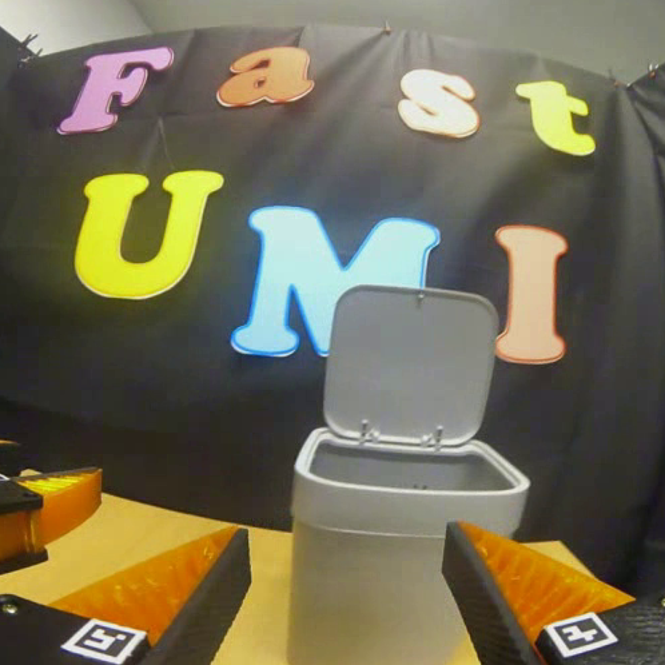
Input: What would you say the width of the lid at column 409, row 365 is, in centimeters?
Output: 20.1 cm
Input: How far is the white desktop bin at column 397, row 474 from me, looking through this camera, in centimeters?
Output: 51.0 cm
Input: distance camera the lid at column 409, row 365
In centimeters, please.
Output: 50.4 cm
